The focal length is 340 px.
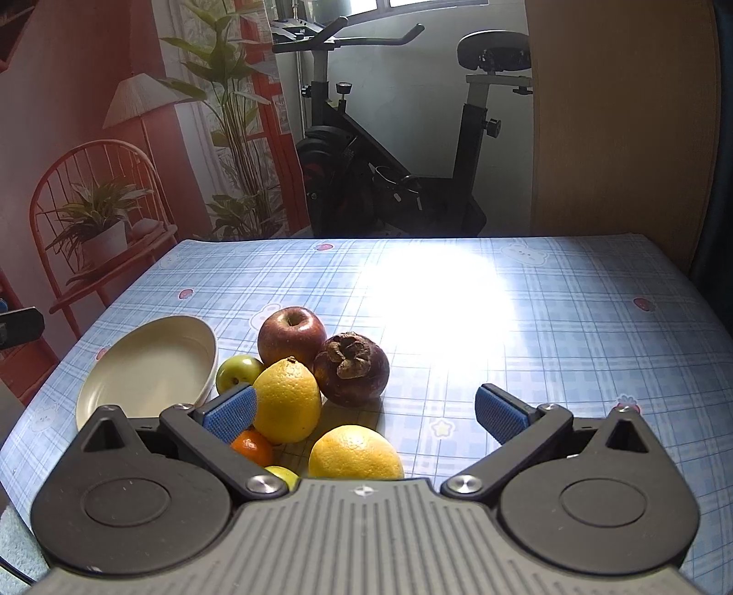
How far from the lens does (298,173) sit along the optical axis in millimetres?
1154

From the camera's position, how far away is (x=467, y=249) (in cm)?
44.4

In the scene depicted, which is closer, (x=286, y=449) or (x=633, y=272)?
(x=286, y=449)

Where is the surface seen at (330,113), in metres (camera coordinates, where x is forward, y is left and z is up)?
(1.057, 0.119, 0.658)

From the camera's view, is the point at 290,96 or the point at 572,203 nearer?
the point at 572,203

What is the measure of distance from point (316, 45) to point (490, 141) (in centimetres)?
68.3

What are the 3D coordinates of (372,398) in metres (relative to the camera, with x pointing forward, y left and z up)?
(0.255, -0.006, -0.073)

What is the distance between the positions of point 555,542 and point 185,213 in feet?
3.54

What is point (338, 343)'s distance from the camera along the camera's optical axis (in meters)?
0.25

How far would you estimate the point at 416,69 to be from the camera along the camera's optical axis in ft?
3.40

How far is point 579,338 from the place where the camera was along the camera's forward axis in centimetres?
28.2

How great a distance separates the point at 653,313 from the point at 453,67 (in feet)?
3.52

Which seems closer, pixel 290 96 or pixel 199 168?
pixel 199 168

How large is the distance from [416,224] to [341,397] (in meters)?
0.90

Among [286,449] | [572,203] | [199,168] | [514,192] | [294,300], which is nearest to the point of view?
[286,449]

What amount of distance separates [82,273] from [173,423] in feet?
3.12

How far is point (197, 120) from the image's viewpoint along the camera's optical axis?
818 millimetres

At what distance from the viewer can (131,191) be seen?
74.5 centimetres

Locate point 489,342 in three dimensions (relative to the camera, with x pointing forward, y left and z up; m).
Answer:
(0.303, -0.116, -0.036)

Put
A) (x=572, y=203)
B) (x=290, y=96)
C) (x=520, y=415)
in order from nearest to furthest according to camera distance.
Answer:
(x=520, y=415) < (x=572, y=203) < (x=290, y=96)

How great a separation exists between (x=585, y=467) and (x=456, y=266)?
37.4 cm

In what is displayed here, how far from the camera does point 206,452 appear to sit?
6.5cm

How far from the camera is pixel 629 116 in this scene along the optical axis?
0.33 meters
